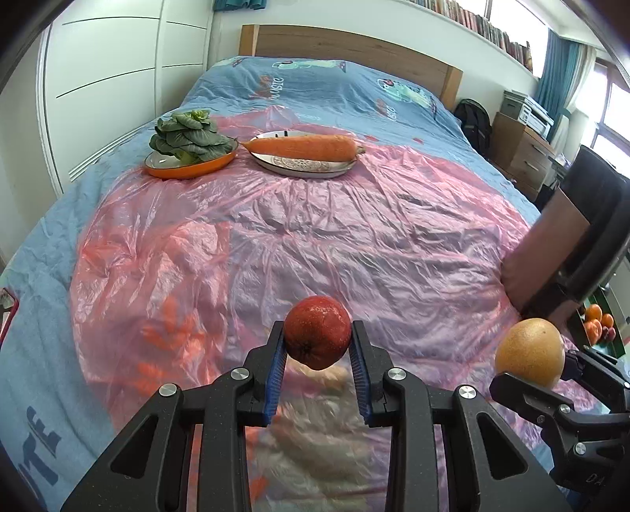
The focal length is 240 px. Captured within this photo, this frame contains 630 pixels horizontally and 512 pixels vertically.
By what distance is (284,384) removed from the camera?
5.86 inches

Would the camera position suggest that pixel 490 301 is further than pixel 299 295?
Yes

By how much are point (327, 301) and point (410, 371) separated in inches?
4.29

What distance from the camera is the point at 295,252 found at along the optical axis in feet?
0.744

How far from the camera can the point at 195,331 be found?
0.156 m

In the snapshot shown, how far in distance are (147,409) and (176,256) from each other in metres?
0.159

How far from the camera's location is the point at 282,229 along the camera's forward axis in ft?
0.811

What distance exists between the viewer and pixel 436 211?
0.322 m

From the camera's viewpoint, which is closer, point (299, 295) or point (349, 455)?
point (349, 455)

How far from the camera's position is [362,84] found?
0.870 meters

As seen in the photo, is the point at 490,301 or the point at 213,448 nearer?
the point at 213,448

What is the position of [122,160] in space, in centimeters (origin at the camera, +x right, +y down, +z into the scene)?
(-38.9, -21.3, 33.3)

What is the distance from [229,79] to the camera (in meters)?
0.803

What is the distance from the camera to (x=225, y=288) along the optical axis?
184 mm

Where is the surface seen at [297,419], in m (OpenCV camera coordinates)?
(-0.012, 0.099, 0.134)

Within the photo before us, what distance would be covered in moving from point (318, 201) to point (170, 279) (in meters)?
0.196

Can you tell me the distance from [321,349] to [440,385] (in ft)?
0.420

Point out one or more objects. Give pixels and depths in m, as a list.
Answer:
- pink plastic sheet (354, 236): 0.259 m
- patterned plate (303, 167): 0.348 m
- small red apple (317, 337): 0.098 m
- orange plate (189, 167): 0.298 m
- carrot (301, 146): 0.355 m
